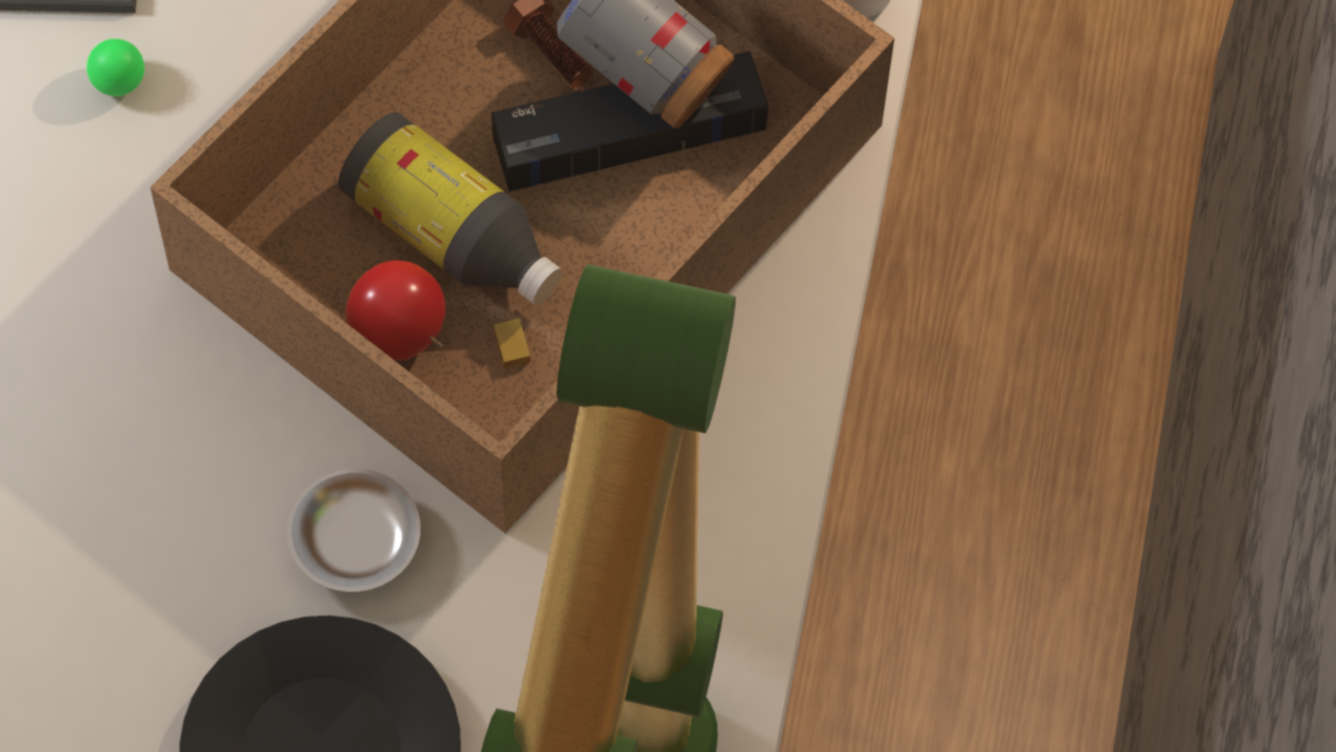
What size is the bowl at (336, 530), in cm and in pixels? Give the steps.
True size ≈ 8.6 cm
Edge pixels: (287, 530), (420, 530)
Size in the image = 420 - 287 = 133 px
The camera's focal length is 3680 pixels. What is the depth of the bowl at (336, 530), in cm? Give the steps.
Distance from the camera = focal length · true size / size in the image = 3680 · 8.6 / 133 = 238.0 cm
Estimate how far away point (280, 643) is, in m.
2.37
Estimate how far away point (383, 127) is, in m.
2.46
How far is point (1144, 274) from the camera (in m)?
3.56
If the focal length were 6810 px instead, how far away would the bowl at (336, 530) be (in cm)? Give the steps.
Distance from the camera = focal length · true size / size in the image = 6810 · 8.6 / 133 = 440.3 cm
